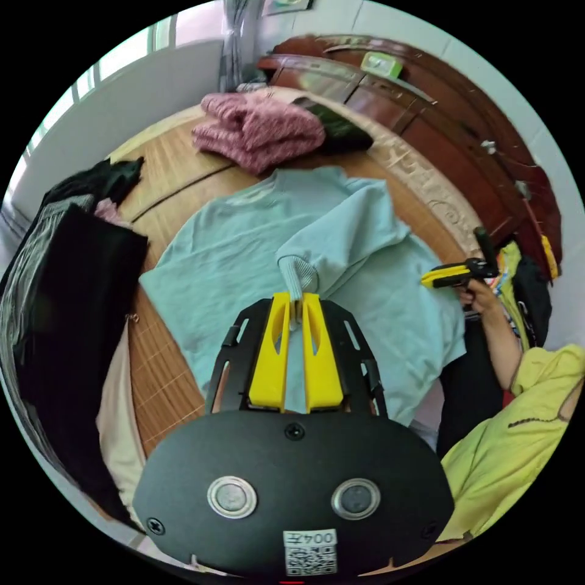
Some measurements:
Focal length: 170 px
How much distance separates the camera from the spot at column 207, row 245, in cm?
The camera is separated from the spot at column 207, row 245 by 34.4 cm.
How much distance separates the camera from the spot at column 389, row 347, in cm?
The camera is separated from the spot at column 389, row 347 by 33.4 cm.
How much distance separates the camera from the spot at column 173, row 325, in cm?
The camera is separated from the spot at column 173, row 325 by 28.7 cm.
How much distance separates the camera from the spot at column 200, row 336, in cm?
The camera is separated from the spot at column 200, row 336 by 29.2 cm.
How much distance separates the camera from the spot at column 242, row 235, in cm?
The camera is separated from the spot at column 242, row 235 by 35.8 cm.
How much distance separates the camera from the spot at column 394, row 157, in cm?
The camera is separated from the spot at column 394, row 157 by 52.9 cm.
